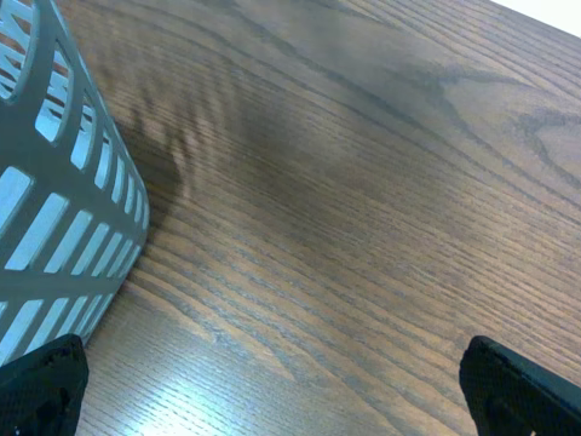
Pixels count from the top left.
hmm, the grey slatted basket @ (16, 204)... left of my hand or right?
left
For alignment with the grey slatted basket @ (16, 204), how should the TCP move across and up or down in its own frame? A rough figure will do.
left by 6 cm; up by 3 cm
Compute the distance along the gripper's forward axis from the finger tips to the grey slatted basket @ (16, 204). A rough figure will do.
2 cm
